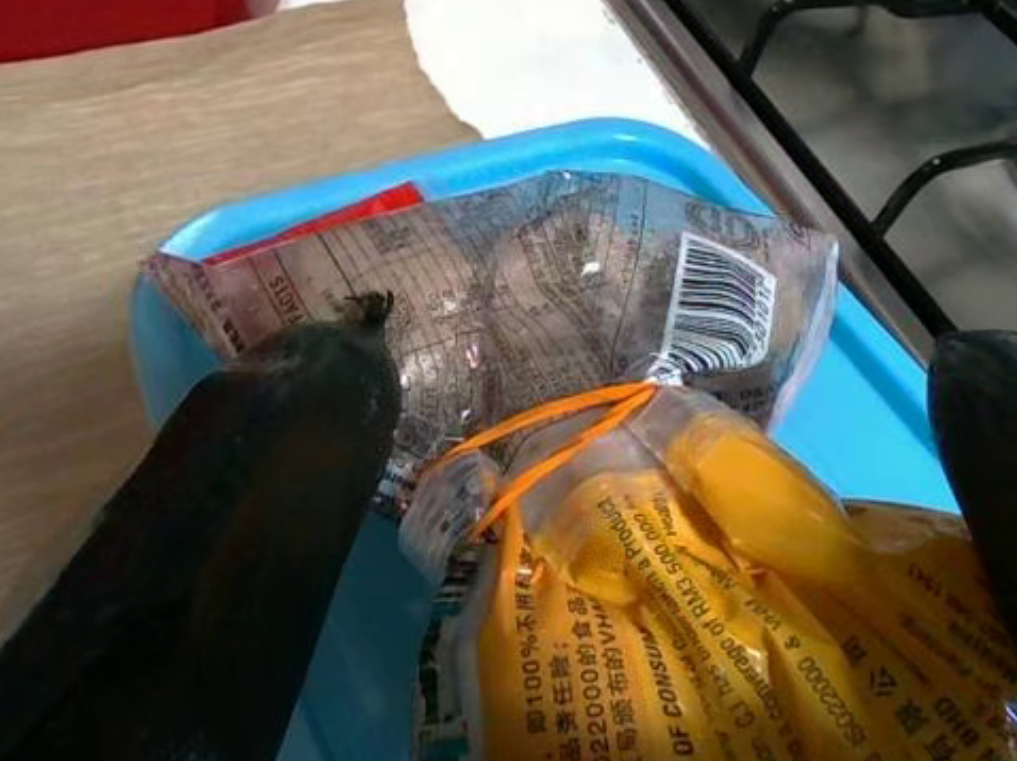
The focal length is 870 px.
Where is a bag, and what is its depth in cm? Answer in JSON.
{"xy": [669, 609], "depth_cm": 8.6}
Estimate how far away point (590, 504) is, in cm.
9.3
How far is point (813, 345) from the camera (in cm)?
14.6
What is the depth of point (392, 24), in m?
0.32
